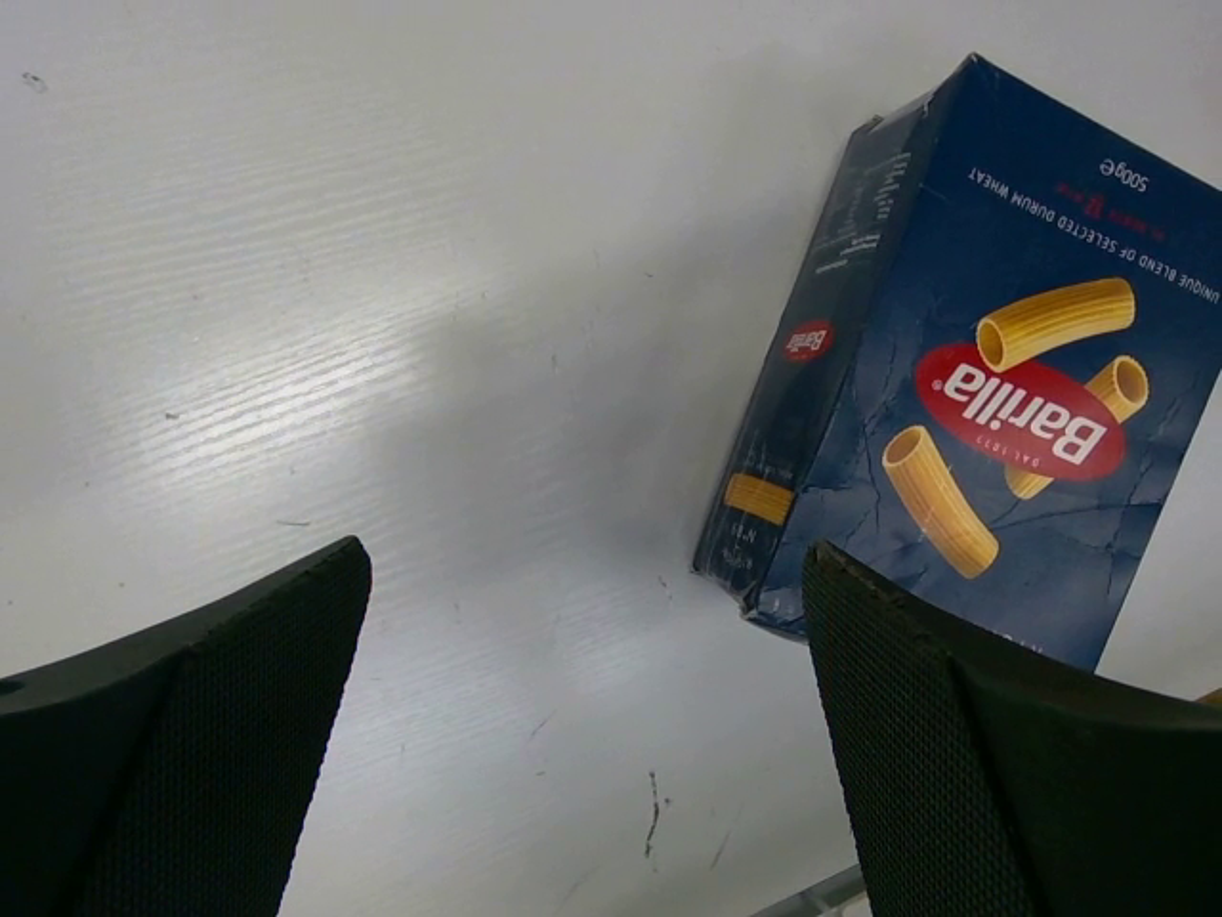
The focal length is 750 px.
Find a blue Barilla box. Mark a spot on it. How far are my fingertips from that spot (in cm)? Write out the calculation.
Where the fingertips would meet: at (580, 549), depth ≈ 14.9 cm
Blue Barilla box: at (986, 383), depth ≈ 25.2 cm
Ahead = object depth − fingertip depth = 25.2 − 14.9 = 10.3 cm
Right of the fingertips ≈ 13.3 cm
Down from the fingertips ≈ -4.4 cm
Total distance = √(ahead² + right² + down²) = √(10.3² + 13.3² + (-4.4)²) = 17.4 cm
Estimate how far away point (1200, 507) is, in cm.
36.7
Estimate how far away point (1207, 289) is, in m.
0.261
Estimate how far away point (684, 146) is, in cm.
29.1
